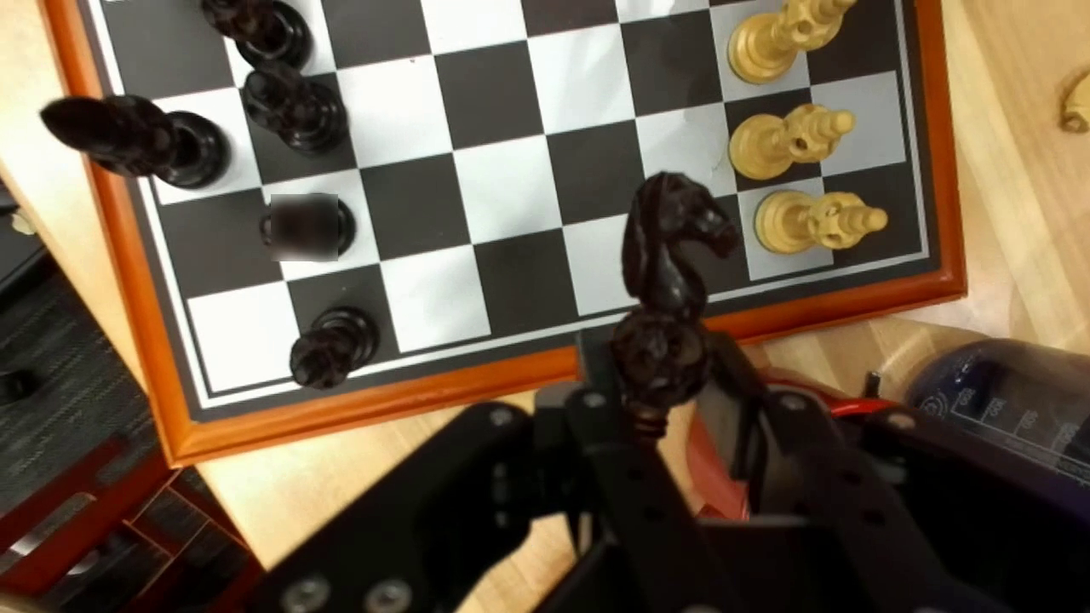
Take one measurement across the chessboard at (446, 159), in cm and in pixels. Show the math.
Actual size ≈ 37.2 cm
Edge pixels: (106, 233), (944, 53)
Size in pixels = √((944 − 106)² + (233 − 53)²) = 857 px
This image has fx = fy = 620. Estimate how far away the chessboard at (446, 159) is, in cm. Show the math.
Distance = focal length × actual size / size in pixels = 620 × 37.2 / 857 = 26.9 cm
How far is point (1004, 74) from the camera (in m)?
0.305
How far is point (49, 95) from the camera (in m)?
0.261
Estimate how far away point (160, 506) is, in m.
1.211
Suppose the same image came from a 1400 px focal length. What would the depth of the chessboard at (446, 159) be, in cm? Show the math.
Distance = focal length × actual size / size in pixels = 1400 × 37.2 / 857 = 60.8 cm
